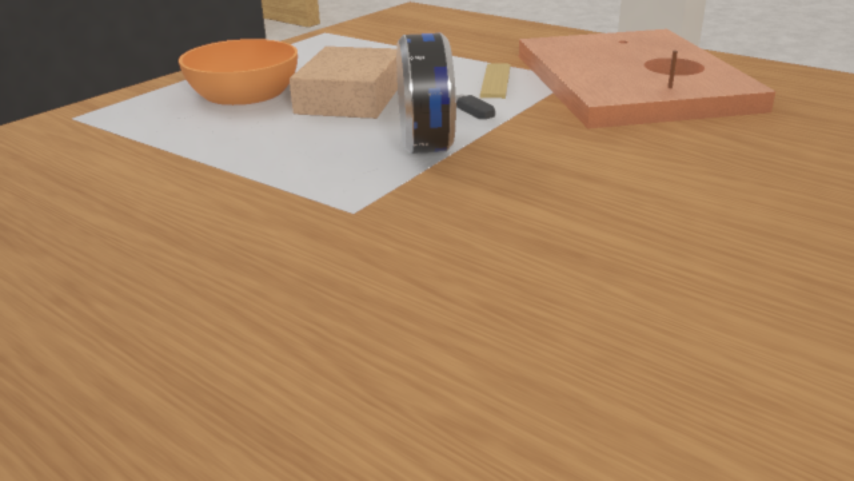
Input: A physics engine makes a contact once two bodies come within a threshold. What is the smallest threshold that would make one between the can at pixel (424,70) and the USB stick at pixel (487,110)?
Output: ~3.8 centimetres
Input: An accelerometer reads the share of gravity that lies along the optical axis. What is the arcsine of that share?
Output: ~30 degrees
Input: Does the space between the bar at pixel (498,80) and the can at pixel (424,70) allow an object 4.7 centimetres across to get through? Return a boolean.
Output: true
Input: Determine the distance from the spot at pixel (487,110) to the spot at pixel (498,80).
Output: ~9.0 centimetres
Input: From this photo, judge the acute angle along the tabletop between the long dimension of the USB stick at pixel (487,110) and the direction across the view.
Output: ~59 degrees
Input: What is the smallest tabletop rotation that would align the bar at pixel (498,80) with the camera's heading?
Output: ~9 degrees
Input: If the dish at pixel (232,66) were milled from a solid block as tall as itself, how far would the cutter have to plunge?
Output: ~3.1 centimetres
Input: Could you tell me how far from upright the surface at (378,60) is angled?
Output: ~90 degrees
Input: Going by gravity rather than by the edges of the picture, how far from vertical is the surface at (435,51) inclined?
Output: ~62 degrees
